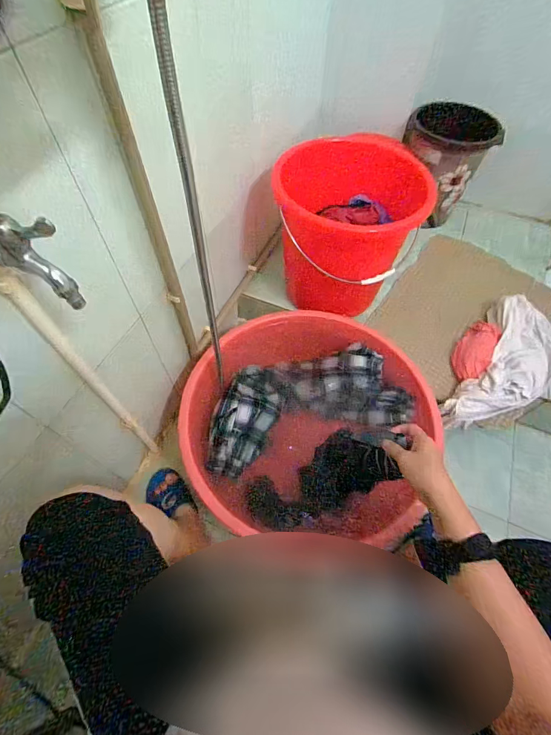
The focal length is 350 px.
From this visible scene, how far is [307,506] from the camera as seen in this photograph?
726 millimetres

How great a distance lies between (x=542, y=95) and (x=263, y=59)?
0.915 meters

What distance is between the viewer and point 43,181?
40.8 centimetres

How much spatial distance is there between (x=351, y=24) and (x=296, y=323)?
0.897 meters

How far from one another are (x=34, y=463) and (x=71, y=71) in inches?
19.88

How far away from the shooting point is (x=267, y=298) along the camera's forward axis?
1114 millimetres

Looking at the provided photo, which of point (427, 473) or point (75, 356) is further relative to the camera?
point (75, 356)

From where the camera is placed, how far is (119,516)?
0.467 metres

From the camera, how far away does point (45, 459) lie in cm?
53.3

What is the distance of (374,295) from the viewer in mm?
954

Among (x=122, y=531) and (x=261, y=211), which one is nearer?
(x=122, y=531)

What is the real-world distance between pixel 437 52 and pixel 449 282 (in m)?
0.685

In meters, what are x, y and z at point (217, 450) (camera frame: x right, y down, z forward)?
(-0.124, 0.176, 0.741)

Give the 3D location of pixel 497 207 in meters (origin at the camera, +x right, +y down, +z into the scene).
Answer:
(0.893, -0.642, 1.402)

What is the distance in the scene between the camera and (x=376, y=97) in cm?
114.5

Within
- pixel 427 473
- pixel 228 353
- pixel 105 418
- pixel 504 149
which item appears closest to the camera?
pixel 427 473

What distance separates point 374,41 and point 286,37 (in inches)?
10.61

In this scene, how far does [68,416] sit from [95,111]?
1.435ft

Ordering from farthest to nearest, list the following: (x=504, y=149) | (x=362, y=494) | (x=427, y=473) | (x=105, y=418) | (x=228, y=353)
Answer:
1. (x=504, y=149)
2. (x=228, y=353)
3. (x=362, y=494)
4. (x=105, y=418)
5. (x=427, y=473)

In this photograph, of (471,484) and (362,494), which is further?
(471,484)

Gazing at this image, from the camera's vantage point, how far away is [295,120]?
116.0cm

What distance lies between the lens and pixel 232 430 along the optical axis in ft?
2.491

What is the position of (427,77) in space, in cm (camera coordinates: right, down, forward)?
(47.6, -90.9, 109.2)
